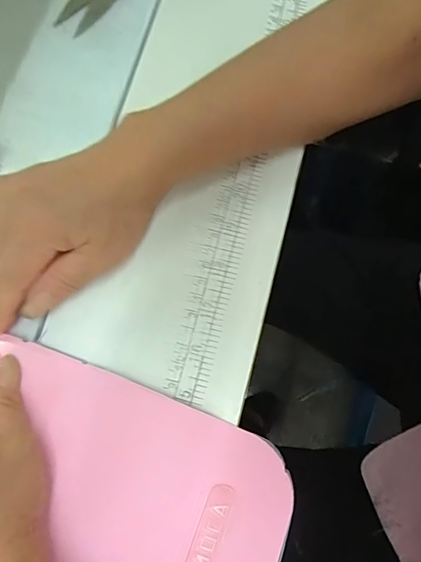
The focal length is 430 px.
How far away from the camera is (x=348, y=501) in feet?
1.499

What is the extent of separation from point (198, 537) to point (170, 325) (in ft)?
0.362

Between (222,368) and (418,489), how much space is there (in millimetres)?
246

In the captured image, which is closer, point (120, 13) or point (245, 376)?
point (245, 376)

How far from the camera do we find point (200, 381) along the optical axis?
23.6 cm

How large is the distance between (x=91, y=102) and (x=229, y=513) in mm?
268

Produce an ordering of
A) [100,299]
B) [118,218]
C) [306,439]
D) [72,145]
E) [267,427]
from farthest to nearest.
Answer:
[306,439]
[267,427]
[72,145]
[100,299]
[118,218]

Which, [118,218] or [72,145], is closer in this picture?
[118,218]

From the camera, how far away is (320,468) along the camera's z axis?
479mm

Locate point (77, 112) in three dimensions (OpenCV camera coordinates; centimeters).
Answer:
(-8.9, -11.1, 29.4)

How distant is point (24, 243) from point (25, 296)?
0.104ft

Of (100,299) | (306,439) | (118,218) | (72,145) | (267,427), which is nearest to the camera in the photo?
(118,218)

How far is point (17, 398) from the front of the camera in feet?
0.722

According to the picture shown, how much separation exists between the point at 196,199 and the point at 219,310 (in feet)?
0.234

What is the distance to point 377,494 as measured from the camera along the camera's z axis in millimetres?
376

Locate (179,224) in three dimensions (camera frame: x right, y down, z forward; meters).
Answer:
(-0.019, -0.033, 0.263)

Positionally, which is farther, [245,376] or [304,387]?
[304,387]

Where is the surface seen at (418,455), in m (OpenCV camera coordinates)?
(0.181, 0.152, 0.366)

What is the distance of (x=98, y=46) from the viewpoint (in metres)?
0.307

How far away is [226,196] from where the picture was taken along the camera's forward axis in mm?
269

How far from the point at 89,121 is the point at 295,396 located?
0.781m

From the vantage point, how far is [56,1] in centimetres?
31.5

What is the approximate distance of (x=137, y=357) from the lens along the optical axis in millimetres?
240
